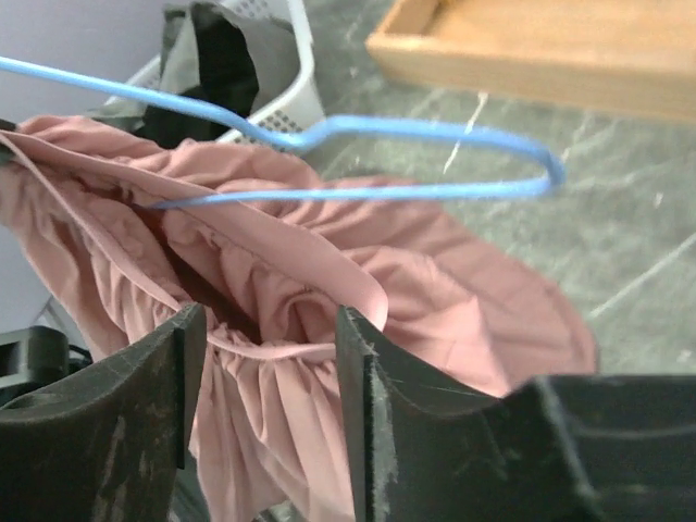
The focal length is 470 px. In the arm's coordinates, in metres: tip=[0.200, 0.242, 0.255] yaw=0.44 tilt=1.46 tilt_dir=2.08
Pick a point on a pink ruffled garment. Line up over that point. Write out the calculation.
Pink ruffled garment: pixel (269, 260)
Spot straight below the gripper: (479, 448)
Offset right in the image: about -0.066 m
Offset up in the image: about 0.091 m
Image right, in the arm's axes = (cos(yaw), sin(yaw)) = (cos(0.44), sin(0.44)) = (0.905, 0.426)
Image up, in the arm's axes = (-sin(yaw), cos(yaw)) = (-0.426, 0.905)
Move = offset right * image right + offset up * image up = -0.066 * (0.905, 0.426) + 0.091 * (-0.426, 0.905) = (-0.098, 0.054) m
Goal = tip + move = (0.200, 0.242) + (-0.098, 0.054) = (0.102, 0.296) m
Distance to move = sqrt((-0.098)^2 + 0.054^2) = 0.112 m
Lined up before the move (within 0.02 m)? 0.112 >= 0.02, so no
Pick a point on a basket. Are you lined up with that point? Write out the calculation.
Basket: pixel (291, 113)
Spot straight below the gripper: (479, 448)
Offset right in the image: about -0.091 m
Offset up in the image: about 0.307 m
Image right, in the arm's axes = (cos(yaw), sin(yaw)) = (cos(0.44), sin(0.44)) = (0.905, 0.426)
Image up, in the arm's axes = (-sin(yaw), cos(yaw)) = (-0.426, 0.905)
Move = offset right * image right + offset up * image up = -0.091 * (0.905, 0.426) + 0.307 * (-0.426, 0.905) = (-0.213, 0.239) m
Goal = tip + move = (0.200, 0.242) + (-0.213, 0.239) = (-0.013, 0.481) m
Distance to move = sqrt((-0.213)^2 + 0.239^2) = 0.320 m
Lined up (within 0.02 m)? 0.320 >= 0.02, so no
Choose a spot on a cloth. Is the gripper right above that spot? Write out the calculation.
Cloth: pixel (231, 59)
Spot straight below the gripper: (479, 448)
Offset right in the image: about -0.144 m
Offset up in the image: about 0.389 m
Image right, in the arm's axes = (cos(yaw), sin(yaw)) = (cos(0.44), sin(0.44)) = (0.905, 0.426)
Image up, in the arm's axes = (-sin(yaw), cos(yaw)) = (-0.426, 0.905)
Move = offset right * image right + offset up * image up = -0.144 * (0.905, 0.426) + 0.389 * (-0.426, 0.905) = (-0.296, 0.291) m
Goal = tip + move = (0.200, 0.242) + (-0.296, 0.291) = (-0.096, 0.533) m
Distance to move = sqrt((-0.296)^2 + 0.291^2) = 0.415 m
Lined up (within 0.02 m)? 0.415 >= 0.02, so no
